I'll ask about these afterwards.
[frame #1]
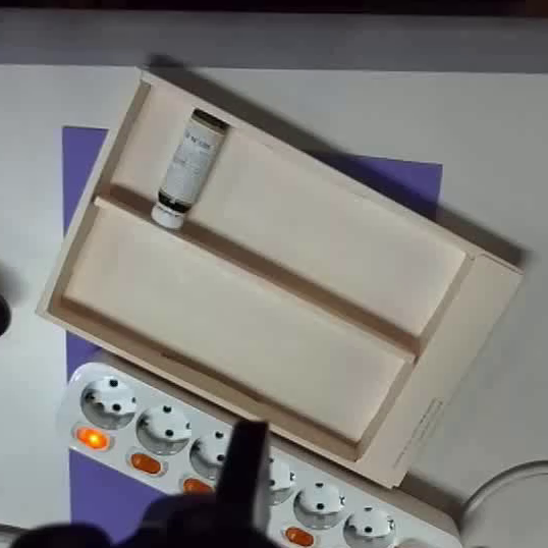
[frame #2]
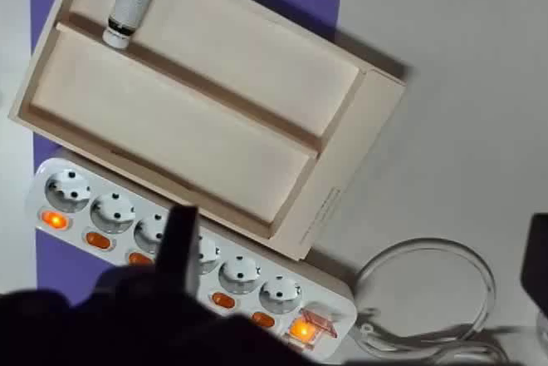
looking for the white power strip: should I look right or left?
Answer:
left
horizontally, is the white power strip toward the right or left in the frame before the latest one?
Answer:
left
